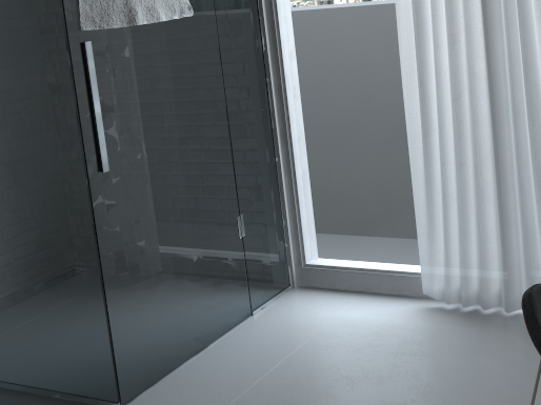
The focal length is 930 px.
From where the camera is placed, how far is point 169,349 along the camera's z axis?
355 cm

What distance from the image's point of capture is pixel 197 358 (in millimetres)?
3674

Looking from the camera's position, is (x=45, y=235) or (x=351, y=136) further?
(x=351, y=136)

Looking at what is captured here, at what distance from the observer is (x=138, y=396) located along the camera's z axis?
3.41 metres

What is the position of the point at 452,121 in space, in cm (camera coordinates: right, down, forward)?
(72, -32, 365)

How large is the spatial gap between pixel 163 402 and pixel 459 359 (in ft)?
3.45

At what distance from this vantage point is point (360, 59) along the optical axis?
153 inches

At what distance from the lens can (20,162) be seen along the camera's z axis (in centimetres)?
328

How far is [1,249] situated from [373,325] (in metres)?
1.45

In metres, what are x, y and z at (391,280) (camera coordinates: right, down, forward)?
(0.52, 0.33, 4.03)

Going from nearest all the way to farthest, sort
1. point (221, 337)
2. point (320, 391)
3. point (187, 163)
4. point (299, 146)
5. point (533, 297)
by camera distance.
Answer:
point (533, 297) → point (320, 391) → point (187, 163) → point (221, 337) → point (299, 146)

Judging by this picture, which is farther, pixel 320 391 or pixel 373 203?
pixel 373 203

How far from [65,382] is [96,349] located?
0.22 meters

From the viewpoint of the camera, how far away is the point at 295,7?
13.0ft

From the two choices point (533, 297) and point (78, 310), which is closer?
point (533, 297)

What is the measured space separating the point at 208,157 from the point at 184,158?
158 millimetres

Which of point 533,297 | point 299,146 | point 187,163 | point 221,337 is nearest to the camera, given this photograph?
point 533,297

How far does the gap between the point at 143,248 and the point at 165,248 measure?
0.13 meters

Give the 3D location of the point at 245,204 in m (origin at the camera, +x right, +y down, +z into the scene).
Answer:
(-0.10, 0.01, 3.95)

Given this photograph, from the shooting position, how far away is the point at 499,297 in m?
3.75

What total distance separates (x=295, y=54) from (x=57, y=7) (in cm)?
131

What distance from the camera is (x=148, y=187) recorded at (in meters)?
3.40

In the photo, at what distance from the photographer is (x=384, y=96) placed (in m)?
3.87
